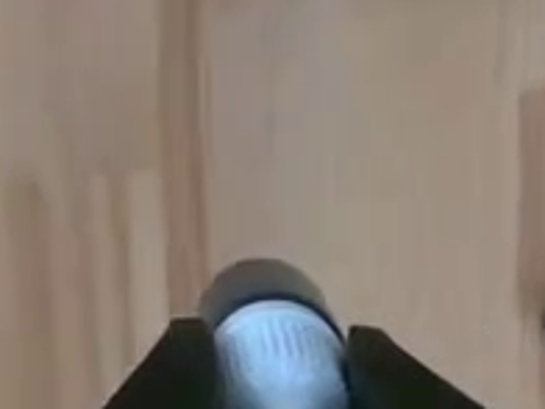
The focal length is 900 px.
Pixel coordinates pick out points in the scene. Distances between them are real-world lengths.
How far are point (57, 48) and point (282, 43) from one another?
56 mm

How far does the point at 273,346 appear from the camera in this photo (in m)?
0.10

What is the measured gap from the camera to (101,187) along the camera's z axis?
0.732 feet

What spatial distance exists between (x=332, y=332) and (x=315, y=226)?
130mm

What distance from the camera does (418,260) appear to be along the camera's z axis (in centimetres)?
23.4

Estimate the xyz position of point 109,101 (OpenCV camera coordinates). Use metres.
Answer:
(-0.041, -0.025, 0.222)

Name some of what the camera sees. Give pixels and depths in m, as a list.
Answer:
- small food coloring bottle (271, 365): 0.093 m

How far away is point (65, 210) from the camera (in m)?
0.22

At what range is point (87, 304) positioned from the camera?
0.22m

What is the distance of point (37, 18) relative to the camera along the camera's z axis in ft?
0.72

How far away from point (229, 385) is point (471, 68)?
0.17m

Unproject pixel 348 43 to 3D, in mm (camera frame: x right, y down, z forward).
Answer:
(19, -40, 229)

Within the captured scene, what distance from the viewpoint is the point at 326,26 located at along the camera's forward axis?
8.96 inches

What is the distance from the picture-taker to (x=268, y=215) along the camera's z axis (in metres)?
0.23

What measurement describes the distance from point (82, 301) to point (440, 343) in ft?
0.30
